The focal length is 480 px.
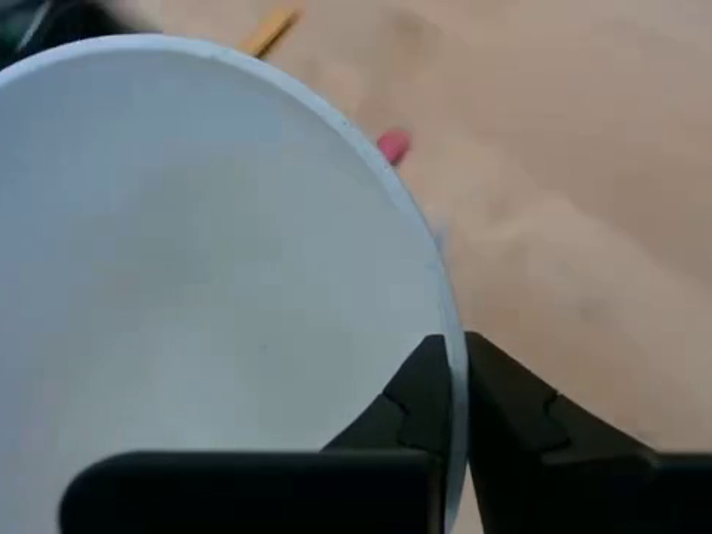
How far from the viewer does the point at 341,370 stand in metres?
0.13

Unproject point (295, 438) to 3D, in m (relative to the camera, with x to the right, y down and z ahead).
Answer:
(-0.016, 0.047, 0.134)

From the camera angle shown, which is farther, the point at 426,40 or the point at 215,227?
the point at 426,40

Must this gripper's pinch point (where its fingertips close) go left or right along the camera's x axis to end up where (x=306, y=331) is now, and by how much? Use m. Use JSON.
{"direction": "left", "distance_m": 0.034}

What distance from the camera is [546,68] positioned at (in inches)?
10.72

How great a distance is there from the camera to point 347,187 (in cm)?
11.3

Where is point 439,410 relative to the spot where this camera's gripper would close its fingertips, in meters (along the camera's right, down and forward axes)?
(-0.009, 0.001, -0.040)

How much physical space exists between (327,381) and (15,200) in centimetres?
9.3

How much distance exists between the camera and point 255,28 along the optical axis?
0.40 meters

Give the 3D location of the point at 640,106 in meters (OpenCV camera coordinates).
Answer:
(0.152, -0.086, 0.244)

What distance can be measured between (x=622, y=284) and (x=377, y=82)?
0.21 meters

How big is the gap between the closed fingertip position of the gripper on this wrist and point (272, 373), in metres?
0.06

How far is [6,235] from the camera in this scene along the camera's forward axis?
0.444ft

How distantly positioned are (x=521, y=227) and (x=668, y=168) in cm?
8.0

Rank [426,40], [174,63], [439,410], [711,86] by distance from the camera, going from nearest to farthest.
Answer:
[439,410], [174,63], [711,86], [426,40]

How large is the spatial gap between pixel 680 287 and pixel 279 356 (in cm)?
20.1

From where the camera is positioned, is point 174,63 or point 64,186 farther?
point 64,186

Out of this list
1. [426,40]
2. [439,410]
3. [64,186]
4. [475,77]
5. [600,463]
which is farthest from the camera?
[426,40]

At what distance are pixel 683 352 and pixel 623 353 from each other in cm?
2.6

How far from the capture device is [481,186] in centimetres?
28.2

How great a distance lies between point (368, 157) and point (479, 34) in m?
0.25

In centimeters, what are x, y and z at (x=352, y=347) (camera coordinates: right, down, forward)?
(-0.1, 2.1, 12.5)

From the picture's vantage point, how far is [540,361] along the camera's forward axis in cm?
25.0

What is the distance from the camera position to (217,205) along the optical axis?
132 millimetres

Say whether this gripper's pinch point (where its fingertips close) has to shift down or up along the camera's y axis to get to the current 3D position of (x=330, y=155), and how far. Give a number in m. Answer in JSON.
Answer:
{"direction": "up", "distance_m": 0.045}

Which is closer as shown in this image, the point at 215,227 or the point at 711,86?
the point at 215,227

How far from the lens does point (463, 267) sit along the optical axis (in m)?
0.28
